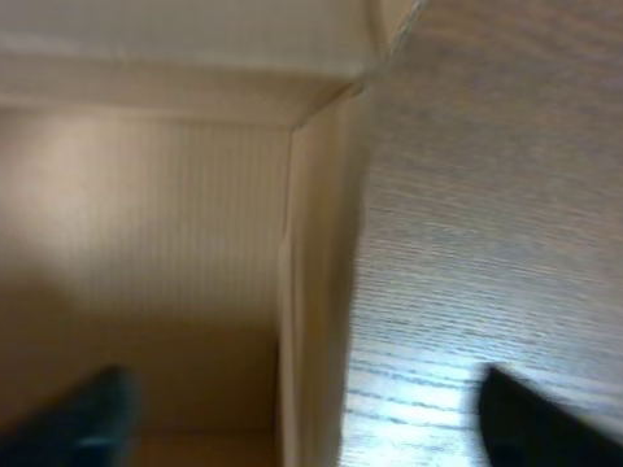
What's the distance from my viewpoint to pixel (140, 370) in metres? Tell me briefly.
0.173 m, roughly.
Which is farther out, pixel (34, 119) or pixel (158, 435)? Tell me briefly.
Pixel (158, 435) lies farther out.
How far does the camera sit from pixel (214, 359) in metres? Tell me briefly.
Close to 0.176 m.
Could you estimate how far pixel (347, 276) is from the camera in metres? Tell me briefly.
Roughly 0.175 m from the viewpoint.
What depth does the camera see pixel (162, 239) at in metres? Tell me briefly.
Close to 0.164 m.
